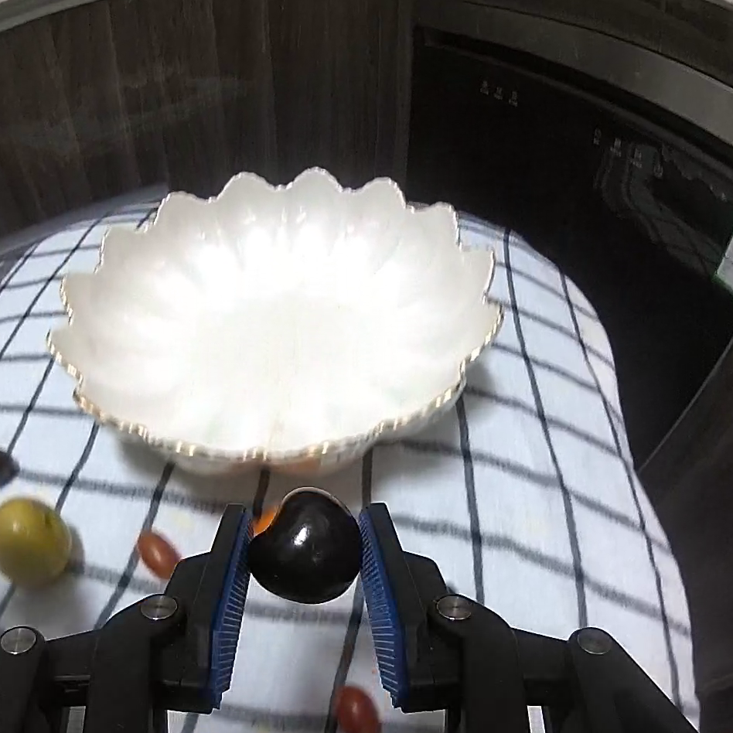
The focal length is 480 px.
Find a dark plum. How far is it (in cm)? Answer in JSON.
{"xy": [304, 546], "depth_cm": 10.8}
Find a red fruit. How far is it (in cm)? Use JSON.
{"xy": [358, 714], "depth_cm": 16.5}
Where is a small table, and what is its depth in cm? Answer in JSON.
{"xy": [569, 476], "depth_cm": 24.4}
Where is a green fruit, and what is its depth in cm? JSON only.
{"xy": [28, 538], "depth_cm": 20.0}
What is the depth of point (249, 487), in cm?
26.5
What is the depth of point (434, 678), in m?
0.06
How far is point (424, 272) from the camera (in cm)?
33.4
